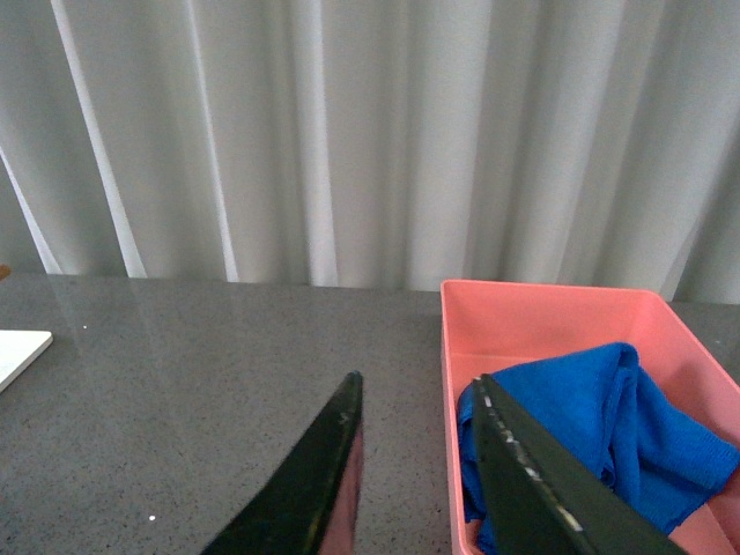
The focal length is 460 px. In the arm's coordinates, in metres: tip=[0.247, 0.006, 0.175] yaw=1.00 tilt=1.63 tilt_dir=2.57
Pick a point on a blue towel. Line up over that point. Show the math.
Blue towel: at (601, 429)
Where the gripper would land: below the image
Gap right in the image ≈ 0.177 m
Gap up in the image ≈ 0.200 m
Image right, in the arm's axes = (cos(yaw), sin(yaw)) = (cos(1.00), sin(1.00)) = (0.540, 0.841)
Image up, in the arm's axes = (-sin(yaw), cos(yaw)) = (-0.841, 0.540)
Move = gap right · image right + gap up · image up = 0.177 · (0.540, 0.841) + 0.200 · (-0.841, 0.540) = (-0.073, 0.257) m
Target = tip + move = (0.247, 0.006) + (-0.073, 0.257) = (0.174, 0.263) m
Length of the move = √((-0.073)² + 0.257²) = 0.267 m
Lined up before moving (within 0.02 m)? 0.267 ≥ 0.02, so no
